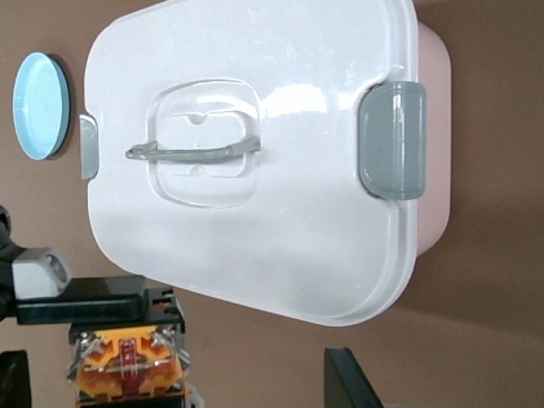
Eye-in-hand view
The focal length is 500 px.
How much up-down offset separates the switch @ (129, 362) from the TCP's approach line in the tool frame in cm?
Down: 0.1 centimeters.
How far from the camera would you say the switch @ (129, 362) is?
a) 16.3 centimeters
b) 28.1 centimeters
a
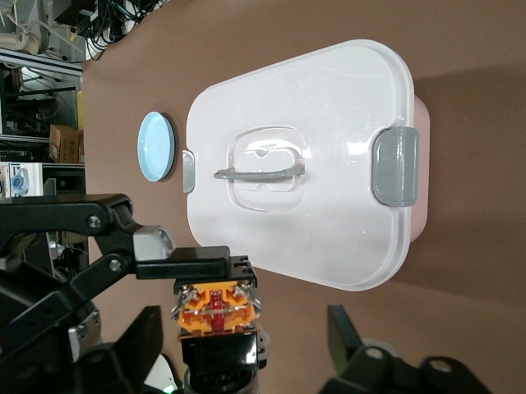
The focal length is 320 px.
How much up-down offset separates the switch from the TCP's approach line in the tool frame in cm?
Up: 0.2 centimeters.
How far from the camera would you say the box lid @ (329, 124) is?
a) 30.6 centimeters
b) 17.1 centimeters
a
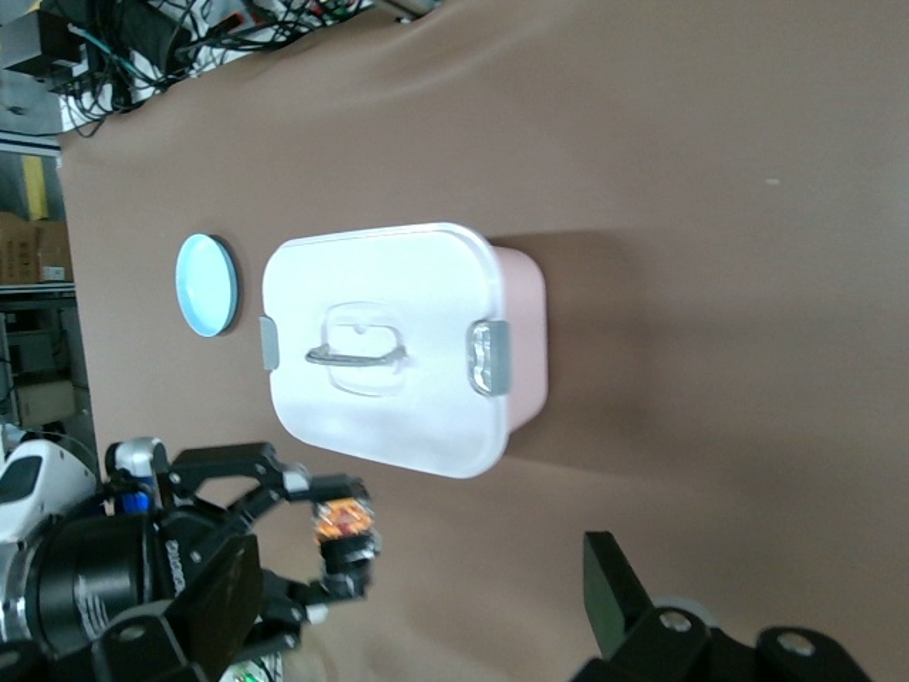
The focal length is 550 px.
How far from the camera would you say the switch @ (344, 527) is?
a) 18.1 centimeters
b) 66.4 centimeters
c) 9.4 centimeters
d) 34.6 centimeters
d
